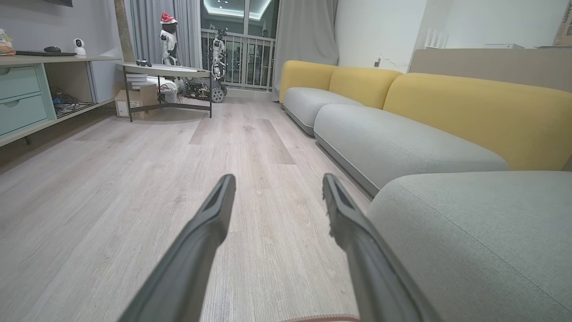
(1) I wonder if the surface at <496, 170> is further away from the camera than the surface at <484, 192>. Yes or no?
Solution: yes
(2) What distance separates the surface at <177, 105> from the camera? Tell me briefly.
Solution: Roughly 2.345 meters.
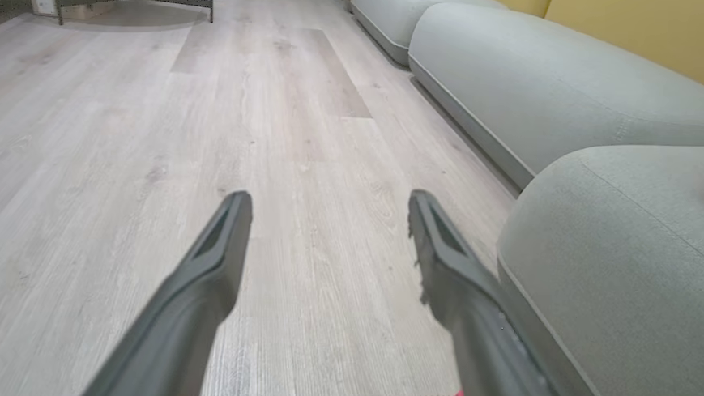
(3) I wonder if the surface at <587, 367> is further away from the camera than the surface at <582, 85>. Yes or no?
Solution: no
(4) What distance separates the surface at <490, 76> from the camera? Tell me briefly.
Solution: Roughly 1.177 meters.
